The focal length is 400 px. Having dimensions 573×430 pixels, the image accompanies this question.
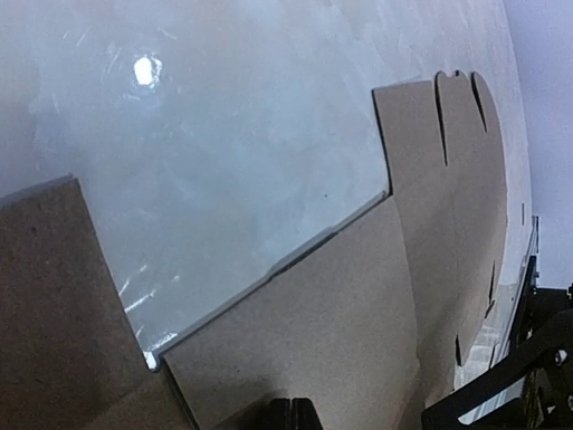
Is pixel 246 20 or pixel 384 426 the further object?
pixel 384 426

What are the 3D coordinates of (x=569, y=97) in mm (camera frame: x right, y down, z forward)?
(454, -189, 502)

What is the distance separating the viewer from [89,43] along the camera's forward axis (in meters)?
0.061

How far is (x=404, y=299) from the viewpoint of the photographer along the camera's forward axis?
0.158m

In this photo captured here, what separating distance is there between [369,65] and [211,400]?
120 mm

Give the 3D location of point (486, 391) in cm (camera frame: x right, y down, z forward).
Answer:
(9.0, 7.9, 14.9)

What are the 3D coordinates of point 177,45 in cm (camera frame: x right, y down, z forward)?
(-2.3, -3.6, 7.6)

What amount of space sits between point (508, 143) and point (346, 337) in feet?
1.150

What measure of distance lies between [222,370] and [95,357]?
3.1 cm

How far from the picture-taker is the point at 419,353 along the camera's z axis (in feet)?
0.573

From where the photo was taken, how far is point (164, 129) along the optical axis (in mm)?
74

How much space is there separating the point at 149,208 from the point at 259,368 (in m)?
0.049

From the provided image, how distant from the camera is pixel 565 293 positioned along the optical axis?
453 millimetres

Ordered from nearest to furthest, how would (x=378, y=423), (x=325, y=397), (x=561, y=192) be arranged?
(x=325, y=397), (x=378, y=423), (x=561, y=192)

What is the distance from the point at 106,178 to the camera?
6.6 cm

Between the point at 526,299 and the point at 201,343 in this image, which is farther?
the point at 526,299

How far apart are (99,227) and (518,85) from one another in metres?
0.587

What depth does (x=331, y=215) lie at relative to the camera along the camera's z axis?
118mm

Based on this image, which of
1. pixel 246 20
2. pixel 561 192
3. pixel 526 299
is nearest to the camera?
pixel 246 20

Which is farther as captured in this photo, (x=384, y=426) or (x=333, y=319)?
(x=384, y=426)

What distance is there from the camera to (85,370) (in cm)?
6.0

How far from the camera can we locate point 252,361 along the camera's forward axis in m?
0.092

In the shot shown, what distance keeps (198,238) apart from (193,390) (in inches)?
1.30
